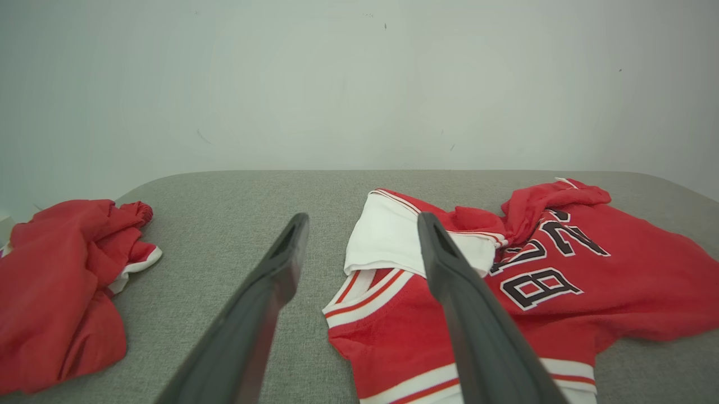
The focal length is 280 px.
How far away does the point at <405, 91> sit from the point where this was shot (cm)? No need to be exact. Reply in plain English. The camera is separated from the point at <405, 91> by 58 centimetres.
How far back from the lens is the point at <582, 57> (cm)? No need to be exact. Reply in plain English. From where the picture was taken, the point at <582, 57> is about 57 centimetres away.
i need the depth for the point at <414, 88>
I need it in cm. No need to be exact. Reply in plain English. The z-distance from the camera to the point at <414, 88> is 58 centimetres.
